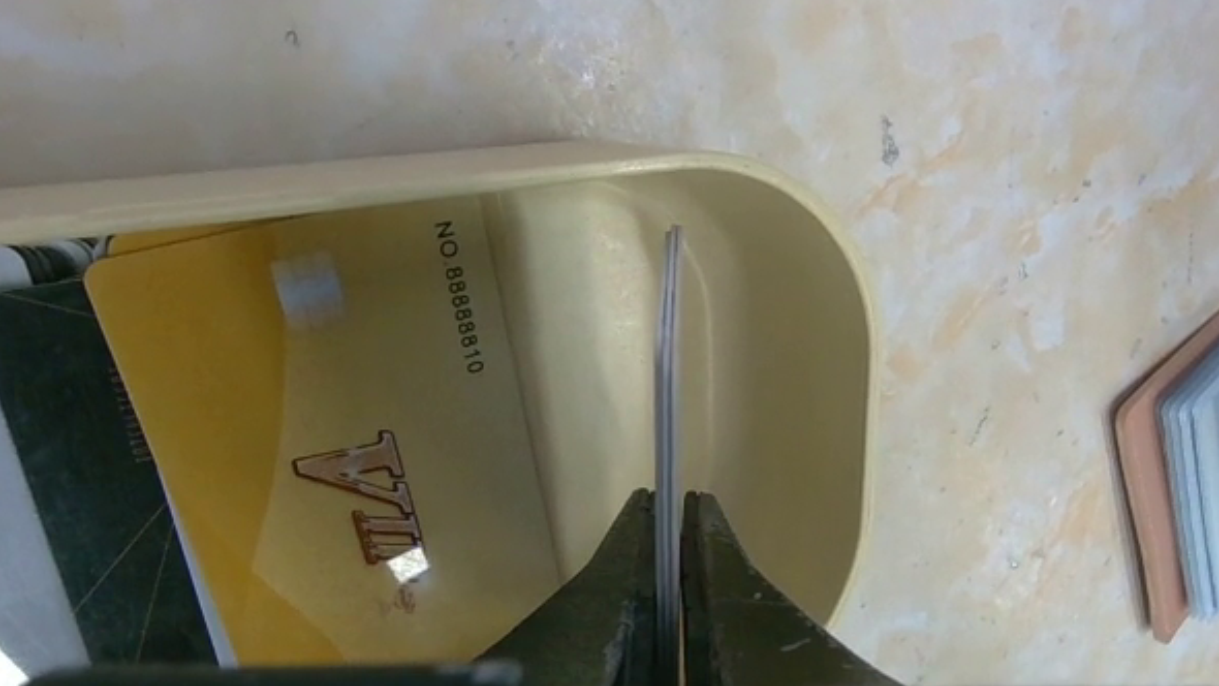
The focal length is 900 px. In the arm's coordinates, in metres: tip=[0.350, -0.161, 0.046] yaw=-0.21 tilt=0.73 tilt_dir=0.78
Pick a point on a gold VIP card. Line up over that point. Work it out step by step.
Gold VIP card: at (302, 329)
Spot straight below the gripper: (619, 472)
Error right in the picture ≈ -0.053 m
Error up in the picture ≈ 0.032 m
Picture right, in the arm's axes = (cos(yaw), sin(yaw)) = (cos(-0.21), sin(-0.21)) = (0.978, -0.208)
Picture up, in the arm's axes = (-sin(yaw), cos(yaw)) = (0.208, 0.978)
Move = error right · picture right + error up · picture up = -0.053 · (0.978, -0.208) + 0.032 · (0.208, 0.978) = (-0.045, 0.042) m
Target = tip + move = (0.350, -0.161) + (-0.045, 0.042) = (0.305, -0.119) m
Length of the move = √((-0.045)² + 0.042²) = 0.062 m
Already lined up (within 0.02 m)? 0.062 ≥ 0.02, so no
